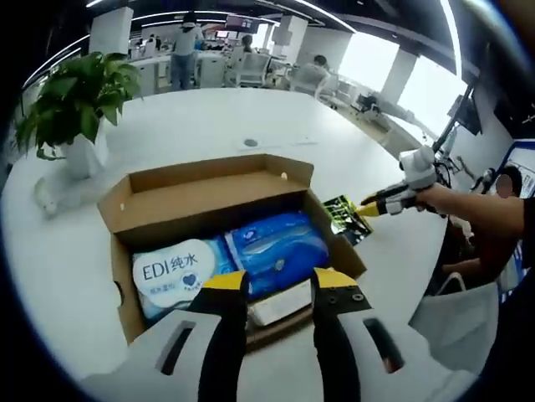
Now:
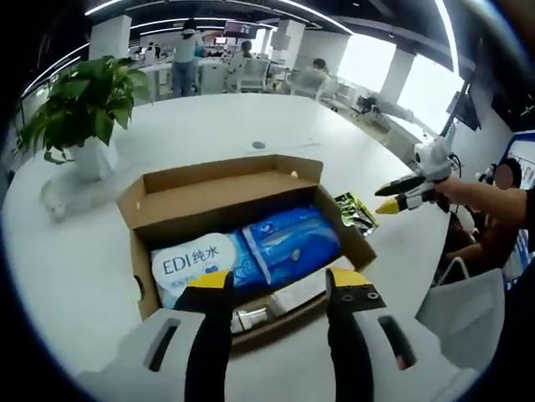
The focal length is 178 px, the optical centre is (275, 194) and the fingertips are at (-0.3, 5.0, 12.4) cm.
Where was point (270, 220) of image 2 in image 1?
[254, 226]
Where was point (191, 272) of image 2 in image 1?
[170, 279]
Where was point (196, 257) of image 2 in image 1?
[174, 264]
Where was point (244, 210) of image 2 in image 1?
[226, 215]
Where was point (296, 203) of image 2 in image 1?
[284, 207]
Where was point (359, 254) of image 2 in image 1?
[348, 264]
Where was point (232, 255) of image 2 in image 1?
[211, 263]
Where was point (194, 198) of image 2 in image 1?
[178, 200]
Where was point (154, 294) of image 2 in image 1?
[134, 299]
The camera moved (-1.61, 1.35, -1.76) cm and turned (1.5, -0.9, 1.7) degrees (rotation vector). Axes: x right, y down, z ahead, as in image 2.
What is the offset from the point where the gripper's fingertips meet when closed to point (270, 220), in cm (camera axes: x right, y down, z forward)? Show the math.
In image 1: (254, 226)
Lens distortion: small
Without the rotation = (254, 226) rotated by (-1.5, 0.9, -1.7) degrees = (258, 231)
Shift in x = 258 - 270 = -12 px
Pixels from centre = 258 - 275 = -17 px
Depth = (focal length × move right - pixels from centre × move ahead) / shift = (178 × (-1.61) - (-17) × (-1.76)) / (-12) = (-286.58 - 29.92) / (-12) = -316.5 / (-12) = 26.4 cm
Right of the camera = (x - centre x) × depth / focal length = (270 - 275) × 26.4 / 178 = -0.7 cm
Down from the camera = (y - centre y) × depth / focal length = (220 - 194) × 26.4 / 178 = 3.9 cm
From the fingertips = (right, down, depth) - fingertips = (-0.7, 3.9, 26.4) - (-0.3, 5.0, 12.4) = (-0.4, -1.1, 14.0) cm
Between the fingers? no
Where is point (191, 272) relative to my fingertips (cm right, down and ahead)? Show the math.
In image 1: (170, 279)
Lens distortion: too large to triangulate
Estimated depth ≈ 17.4 cm
Right of the camera ≈ -9.6 cm
Down from the camera ≈ 8.9 cm
From the fingertips = (right, down, depth) - fingertips = (-9.6, 8.9, 17.4) - (-0.3, 5.0, 12.4) = (-9.3, 3.9, 5.0) cm
Between the fingers? no
